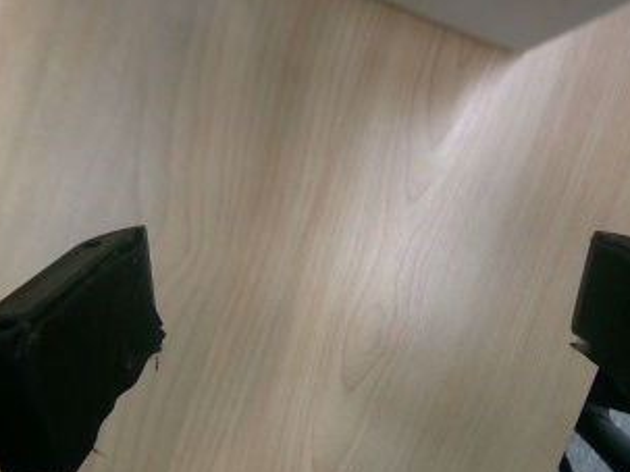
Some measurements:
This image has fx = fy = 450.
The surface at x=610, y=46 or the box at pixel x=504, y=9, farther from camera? the surface at x=610, y=46
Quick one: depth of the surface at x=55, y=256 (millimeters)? 210 millimeters
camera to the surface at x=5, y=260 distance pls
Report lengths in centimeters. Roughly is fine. 21 centimeters
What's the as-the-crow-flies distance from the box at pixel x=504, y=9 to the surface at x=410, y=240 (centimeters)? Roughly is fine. 11 centimeters
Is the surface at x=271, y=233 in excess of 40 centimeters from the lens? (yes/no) no
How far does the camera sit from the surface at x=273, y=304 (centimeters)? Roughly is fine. 22 centimeters
